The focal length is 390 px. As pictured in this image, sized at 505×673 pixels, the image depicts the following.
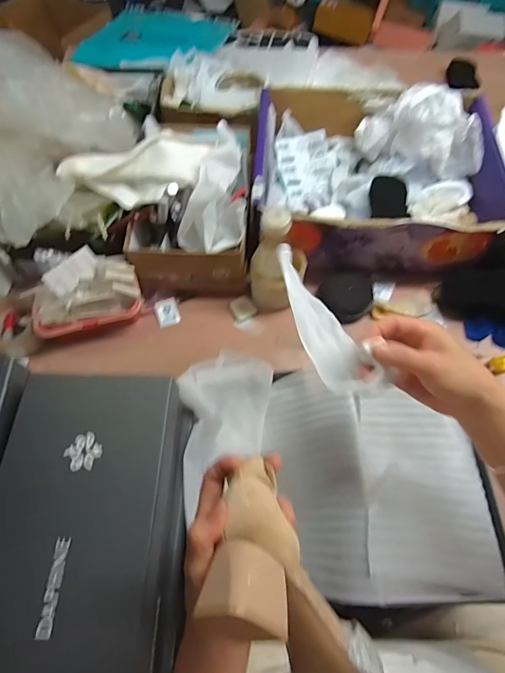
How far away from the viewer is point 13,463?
0.390m

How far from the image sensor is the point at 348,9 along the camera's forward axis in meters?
1.997

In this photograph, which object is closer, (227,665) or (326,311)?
(227,665)

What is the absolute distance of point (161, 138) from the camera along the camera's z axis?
0.615m

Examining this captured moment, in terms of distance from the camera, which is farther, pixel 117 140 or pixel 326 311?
pixel 117 140

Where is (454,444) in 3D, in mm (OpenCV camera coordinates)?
(247, 133, 479)

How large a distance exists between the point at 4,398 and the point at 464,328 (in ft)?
2.205

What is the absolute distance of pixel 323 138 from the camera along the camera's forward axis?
0.755 meters

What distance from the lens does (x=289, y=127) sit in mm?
759

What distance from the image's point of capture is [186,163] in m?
0.594

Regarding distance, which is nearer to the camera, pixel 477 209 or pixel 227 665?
pixel 227 665

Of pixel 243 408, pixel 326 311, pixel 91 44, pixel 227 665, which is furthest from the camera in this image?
pixel 91 44

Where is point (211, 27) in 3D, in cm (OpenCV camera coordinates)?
(-10.7, -81.5, 102.7)

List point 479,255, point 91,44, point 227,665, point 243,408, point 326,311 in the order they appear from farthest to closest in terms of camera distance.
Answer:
point 91,44, point 479,255, point 243,408, point 326,311, point 227,665

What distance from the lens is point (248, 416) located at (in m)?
0.568

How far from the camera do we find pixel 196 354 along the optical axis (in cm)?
69.2

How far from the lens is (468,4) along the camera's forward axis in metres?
1.919

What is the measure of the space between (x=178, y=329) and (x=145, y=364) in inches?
3.24

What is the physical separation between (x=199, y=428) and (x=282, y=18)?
2.378 meters

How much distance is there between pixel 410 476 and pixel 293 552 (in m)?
0.248

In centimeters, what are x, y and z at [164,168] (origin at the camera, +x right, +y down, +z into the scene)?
(-13.4, -25.6, 59.6)

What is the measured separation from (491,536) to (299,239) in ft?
1.535

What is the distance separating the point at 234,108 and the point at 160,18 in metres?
0.526
